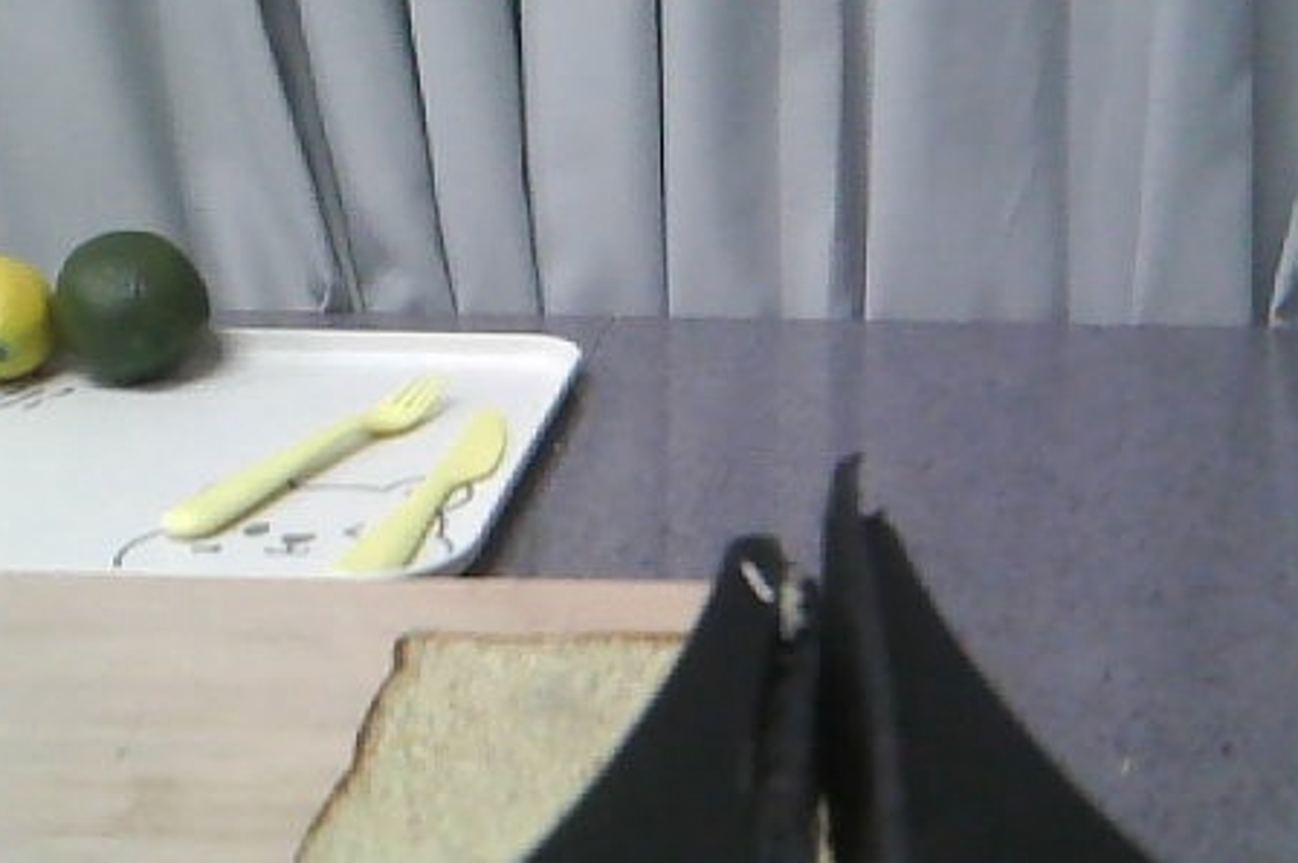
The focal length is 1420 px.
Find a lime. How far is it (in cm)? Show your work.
Position in the image: (131, 291)
Edges: (73, 250), (182, 359)
Apparent size = √((182 - 73)² + (359 - 250)²) = 154 px
Actual size ≈ 7.0 cm
Distance from the camera = focal length × actual size / apparent size = 1420 × 7.0 / 154 = 64.5 cm
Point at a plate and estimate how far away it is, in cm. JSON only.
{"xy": [47, 473], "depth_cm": 57.5}
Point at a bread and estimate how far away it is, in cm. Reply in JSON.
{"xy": [485, 734], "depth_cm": 37.0}
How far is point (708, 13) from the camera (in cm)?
75.5
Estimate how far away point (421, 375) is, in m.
0.694
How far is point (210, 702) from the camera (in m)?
0.386
